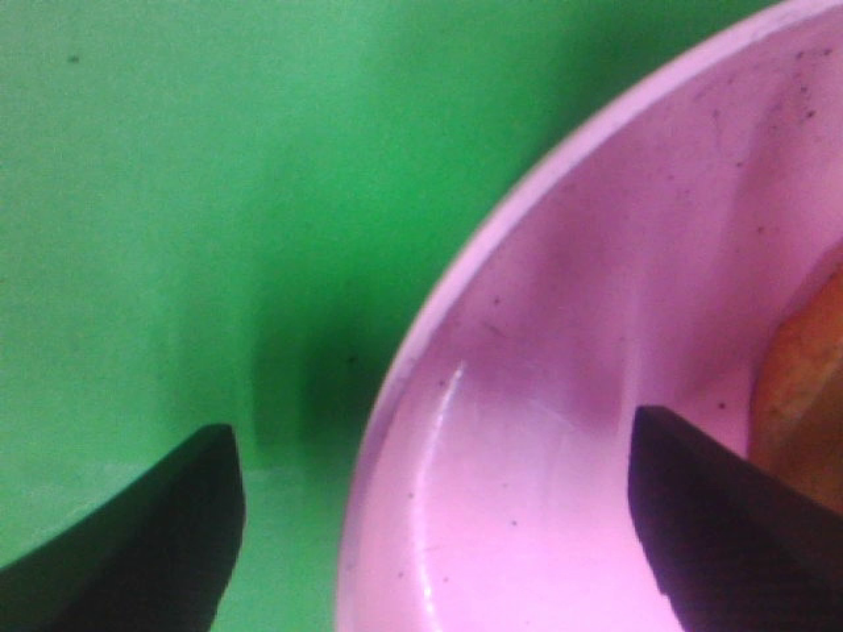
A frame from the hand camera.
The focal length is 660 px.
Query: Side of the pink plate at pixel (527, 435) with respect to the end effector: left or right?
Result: Pretty sure it's right.
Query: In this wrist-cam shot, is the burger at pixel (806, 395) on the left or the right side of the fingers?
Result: Right.
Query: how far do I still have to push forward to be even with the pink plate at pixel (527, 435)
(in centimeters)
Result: Still 0.7 cm.
